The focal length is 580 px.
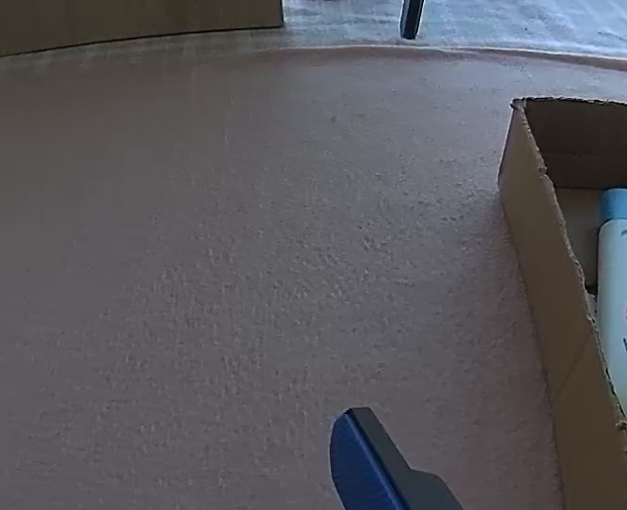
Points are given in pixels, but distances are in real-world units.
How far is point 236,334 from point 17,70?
37.8 cm

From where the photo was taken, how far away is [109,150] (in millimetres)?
392

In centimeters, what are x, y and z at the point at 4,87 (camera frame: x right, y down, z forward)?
(-27.6, -15.8, 46.3)

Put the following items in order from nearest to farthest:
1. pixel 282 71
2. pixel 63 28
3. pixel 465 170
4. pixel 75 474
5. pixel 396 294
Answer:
pixel 75 474 < pixel 396 294 < pixel 465 170 < pixel 282 71 < pixel 63 28

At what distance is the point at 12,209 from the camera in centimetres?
35.3

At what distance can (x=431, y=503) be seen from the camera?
86 millimetres

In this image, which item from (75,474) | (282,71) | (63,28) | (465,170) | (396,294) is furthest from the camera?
(63,28)

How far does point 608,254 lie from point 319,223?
16.8 cm

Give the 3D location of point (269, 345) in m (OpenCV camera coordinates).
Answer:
(-0.021, 0.045, 0.286)

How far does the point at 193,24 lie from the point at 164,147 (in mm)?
177

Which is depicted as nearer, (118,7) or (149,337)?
(149,337)

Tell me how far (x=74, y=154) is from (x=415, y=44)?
30.3cm

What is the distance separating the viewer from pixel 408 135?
39.4 centimetres

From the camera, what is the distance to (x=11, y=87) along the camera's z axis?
1.516 feet

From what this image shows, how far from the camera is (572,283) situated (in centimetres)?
23.8

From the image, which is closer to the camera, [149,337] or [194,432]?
[194,432]

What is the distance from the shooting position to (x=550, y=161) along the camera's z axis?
0.342 meters

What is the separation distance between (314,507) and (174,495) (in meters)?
0.061

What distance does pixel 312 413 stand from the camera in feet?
0.859

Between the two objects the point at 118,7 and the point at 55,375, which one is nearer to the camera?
the point at 55,375

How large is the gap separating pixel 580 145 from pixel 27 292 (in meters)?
0.347

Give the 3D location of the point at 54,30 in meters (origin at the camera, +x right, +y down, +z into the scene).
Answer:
(-0.241, -0.222, 0.493)

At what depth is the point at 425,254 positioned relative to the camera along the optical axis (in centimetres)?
32.5
